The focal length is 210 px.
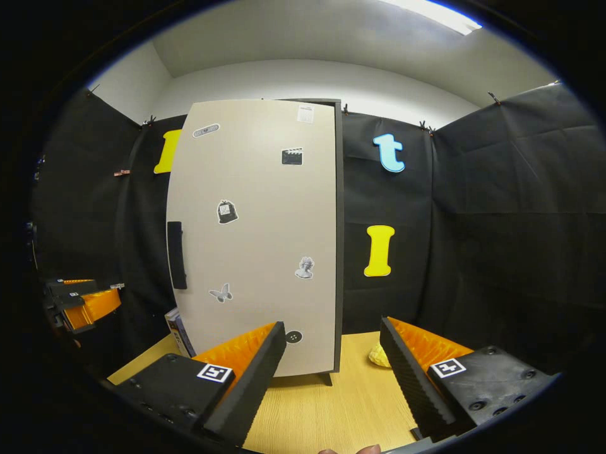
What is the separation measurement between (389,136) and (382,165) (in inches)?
9.06

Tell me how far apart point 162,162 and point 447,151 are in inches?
59.43

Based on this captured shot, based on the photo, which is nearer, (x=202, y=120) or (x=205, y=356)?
(x=205, y=356)

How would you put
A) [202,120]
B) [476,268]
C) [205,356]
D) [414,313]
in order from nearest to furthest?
[205,356]
[202,120]
[476,268]
[414,313]

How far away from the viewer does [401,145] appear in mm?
963

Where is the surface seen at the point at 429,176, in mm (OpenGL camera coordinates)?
(713, 335, -961)

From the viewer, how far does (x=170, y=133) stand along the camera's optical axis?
0.86 m

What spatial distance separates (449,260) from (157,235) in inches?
51.61

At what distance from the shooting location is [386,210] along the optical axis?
0.96 m

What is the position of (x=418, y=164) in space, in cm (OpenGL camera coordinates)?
(64.5, 41.3, -96.2)

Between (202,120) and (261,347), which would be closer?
(261,347)

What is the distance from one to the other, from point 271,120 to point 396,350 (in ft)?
1.24

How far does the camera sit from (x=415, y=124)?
1.00 m

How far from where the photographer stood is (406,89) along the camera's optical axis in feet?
3.38

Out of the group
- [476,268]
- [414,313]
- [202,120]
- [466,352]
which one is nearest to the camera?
[466,352]

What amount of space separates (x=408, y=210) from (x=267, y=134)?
90.2 cm

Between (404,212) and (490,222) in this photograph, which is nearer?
(490,222)

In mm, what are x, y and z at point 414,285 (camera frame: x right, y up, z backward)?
(613, -375, -959)

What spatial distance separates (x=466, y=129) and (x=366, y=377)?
1282mm

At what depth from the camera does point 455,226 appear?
0.77 metres

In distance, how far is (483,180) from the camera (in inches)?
23.04

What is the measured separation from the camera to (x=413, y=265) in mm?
960

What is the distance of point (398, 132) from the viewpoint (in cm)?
97.2
